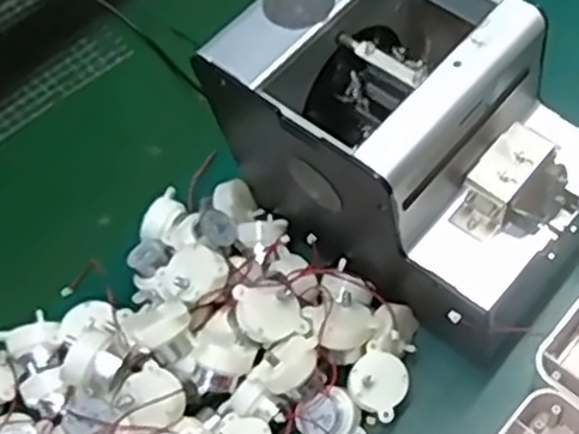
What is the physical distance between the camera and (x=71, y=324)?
18.27 inches

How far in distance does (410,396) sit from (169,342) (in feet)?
0.45

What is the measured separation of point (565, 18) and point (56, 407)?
1.474ft

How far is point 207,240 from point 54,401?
0.395 feet

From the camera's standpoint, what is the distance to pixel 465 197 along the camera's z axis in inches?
15.43

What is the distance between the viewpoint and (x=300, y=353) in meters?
0.41

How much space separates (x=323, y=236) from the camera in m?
0.45

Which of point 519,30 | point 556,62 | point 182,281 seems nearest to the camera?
point 519,30

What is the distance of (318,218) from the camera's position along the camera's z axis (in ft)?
1.43

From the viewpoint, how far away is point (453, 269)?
0.38 m

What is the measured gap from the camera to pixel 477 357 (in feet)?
1.41

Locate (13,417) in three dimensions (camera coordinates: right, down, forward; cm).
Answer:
(-14.4, 11.0, 44.2)

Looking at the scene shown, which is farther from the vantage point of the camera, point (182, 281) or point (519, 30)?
point (182, 281)

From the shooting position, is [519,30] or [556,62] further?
[556,62]

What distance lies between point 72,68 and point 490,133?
1.174 ft

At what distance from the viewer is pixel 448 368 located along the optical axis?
1.410 feet

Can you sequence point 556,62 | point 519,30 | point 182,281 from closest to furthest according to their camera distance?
1. point 519,30
2. point 182,281
3. point 556,62

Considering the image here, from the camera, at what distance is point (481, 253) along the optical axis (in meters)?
0.38

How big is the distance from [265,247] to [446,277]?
130 millimetres

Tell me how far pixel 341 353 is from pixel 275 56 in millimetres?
158

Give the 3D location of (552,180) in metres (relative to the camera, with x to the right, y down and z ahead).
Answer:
(0.137, -0.020, 0.383)

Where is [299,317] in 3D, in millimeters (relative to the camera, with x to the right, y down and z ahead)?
(6, 55, 422)
